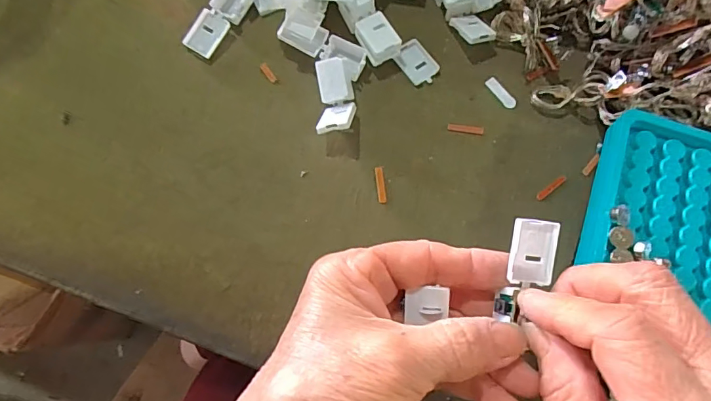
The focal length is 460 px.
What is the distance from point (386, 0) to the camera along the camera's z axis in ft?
1.00

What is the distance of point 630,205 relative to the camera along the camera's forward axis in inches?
9.47

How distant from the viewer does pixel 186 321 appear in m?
0.25

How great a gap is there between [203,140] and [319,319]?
6.00 inches

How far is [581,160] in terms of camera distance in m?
0.28

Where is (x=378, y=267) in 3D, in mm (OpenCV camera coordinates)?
(10, 27, 187)

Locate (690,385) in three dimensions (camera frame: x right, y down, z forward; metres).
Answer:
(0.099, 0.054, 0.134)

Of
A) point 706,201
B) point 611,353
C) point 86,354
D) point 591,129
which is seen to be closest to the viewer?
point 611,353

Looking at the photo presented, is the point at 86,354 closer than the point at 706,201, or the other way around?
the point at 706,201

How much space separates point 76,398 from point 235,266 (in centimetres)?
90.5

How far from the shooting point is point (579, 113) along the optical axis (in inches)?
11.39

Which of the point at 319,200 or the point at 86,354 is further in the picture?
the point at 86,354

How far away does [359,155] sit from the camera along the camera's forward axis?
10.92 inches

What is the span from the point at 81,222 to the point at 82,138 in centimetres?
5.1

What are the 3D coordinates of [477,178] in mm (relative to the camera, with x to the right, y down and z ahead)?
(73, -13, 275)

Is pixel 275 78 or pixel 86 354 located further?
pixel 86 354

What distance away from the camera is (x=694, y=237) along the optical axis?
237mm

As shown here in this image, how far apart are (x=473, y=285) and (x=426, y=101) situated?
13.7 cm

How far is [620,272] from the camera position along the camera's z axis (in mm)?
167

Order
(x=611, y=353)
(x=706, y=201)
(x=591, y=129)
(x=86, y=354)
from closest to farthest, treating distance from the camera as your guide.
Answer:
(x=611, y=353), (x=706, y=201), (x=591, y=129), (x=86, y=354)

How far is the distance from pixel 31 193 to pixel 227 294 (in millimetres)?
130

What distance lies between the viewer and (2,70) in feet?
0.93

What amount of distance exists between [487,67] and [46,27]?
11.17 inches
